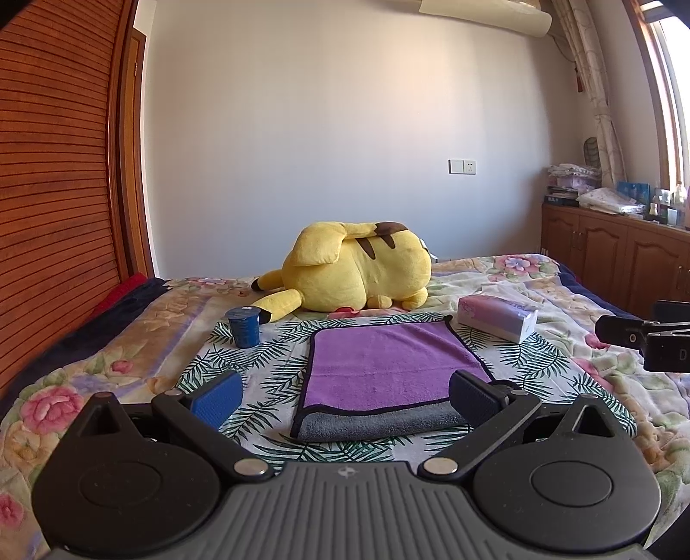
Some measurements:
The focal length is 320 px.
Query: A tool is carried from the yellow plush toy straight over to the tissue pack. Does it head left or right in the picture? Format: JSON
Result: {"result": "right"}
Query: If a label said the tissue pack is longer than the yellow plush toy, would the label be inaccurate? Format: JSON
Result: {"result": "yes"}
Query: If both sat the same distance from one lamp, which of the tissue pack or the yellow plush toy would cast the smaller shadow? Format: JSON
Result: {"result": "the tissue pack"}
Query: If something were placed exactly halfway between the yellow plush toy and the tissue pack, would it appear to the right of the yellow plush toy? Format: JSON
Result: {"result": "yes"}
